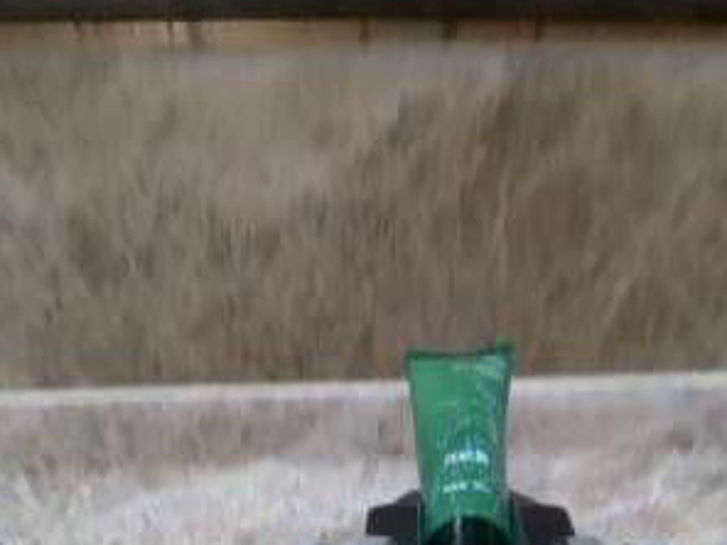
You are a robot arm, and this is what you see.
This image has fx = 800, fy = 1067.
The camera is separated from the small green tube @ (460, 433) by 0.231 m.
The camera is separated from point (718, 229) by 0.364 m.
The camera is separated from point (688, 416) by 0.364 m.
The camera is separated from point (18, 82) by 0.354 m.
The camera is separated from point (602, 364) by 0.385 m.
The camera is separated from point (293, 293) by 0.377 m.
